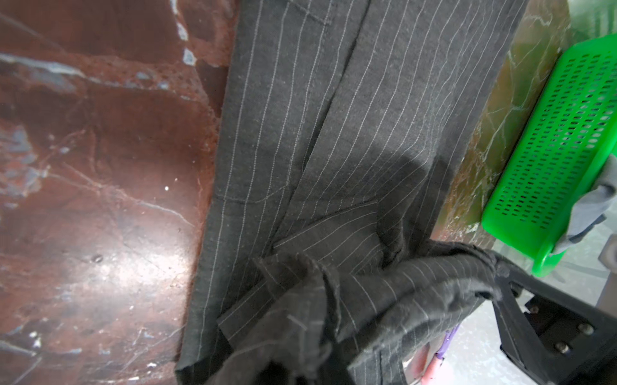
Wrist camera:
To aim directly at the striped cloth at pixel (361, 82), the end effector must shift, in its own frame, up.
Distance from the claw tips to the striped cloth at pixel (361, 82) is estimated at 0.128 m.
